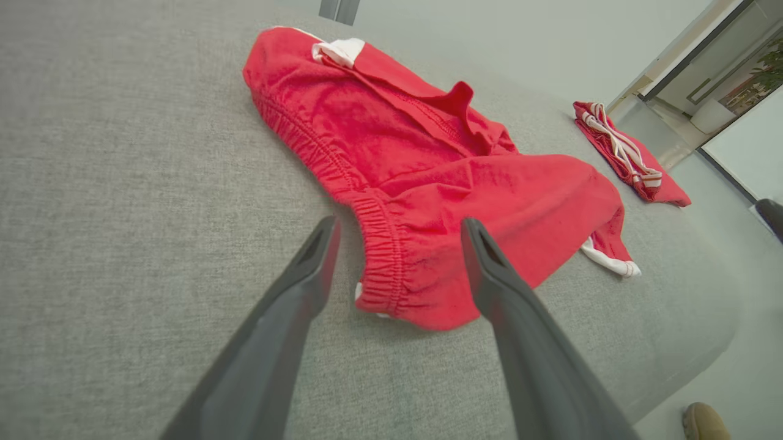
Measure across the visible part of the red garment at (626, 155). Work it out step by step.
Real size ≈ 20.0 cm
Opposite edges: (581, 102), (666, 202)
Size in the image = √((666 - 581)² + (202 - 102)²) = 131 px
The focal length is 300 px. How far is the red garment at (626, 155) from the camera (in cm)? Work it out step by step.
Depth = focal length · real size / size in the image = 300 · 20.0 / 131 = 45.8 cm
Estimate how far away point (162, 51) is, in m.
0.200
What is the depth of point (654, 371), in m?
0.238
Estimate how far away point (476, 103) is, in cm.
34.8
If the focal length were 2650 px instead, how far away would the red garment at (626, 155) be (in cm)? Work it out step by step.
Depth = focal length · real size / size in the image = 2650 · 20.0 / 131 = 404.6 cm
